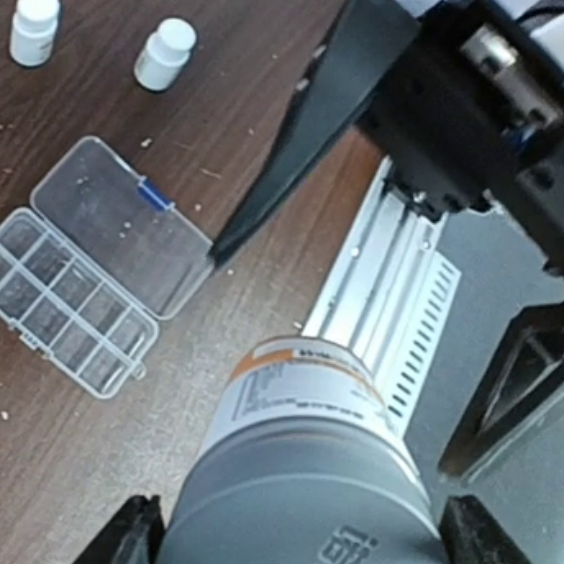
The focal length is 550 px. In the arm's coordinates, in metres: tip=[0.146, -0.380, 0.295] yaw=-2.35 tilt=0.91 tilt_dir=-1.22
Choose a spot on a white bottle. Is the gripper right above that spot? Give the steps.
White bottle: pixel (35, 25)
Where the gripper would land: (301, 529)
Error right in the picture: about -0.089 m
Error up in the picture: about 0.273 m
Picture right, in the arm's axes = (cos(yaw), sin(yaw)) = (cos(-2.35), sin(-2.35)) = (-0.703, -0.711)
Picture up, in the arm's axes = (-sin(yaw), cos(yaw)) = (0.711, -0.703)
Move = error right * picture right + error up * picture up = -0.089 * (-0.703, -0.711) + 0.273 * (0.711, -0.703) = (0.257, -0.129) m
New position = tip + move = (0.146, -0.380) + (0.257, -0.129) = (0.403, -0.509) m
Distance to move = sqrt(0.257^2 + (-0.129)^2) = 0.288 m
Lined up (within 0.02 m)? 0.288 >= 0.02, so no
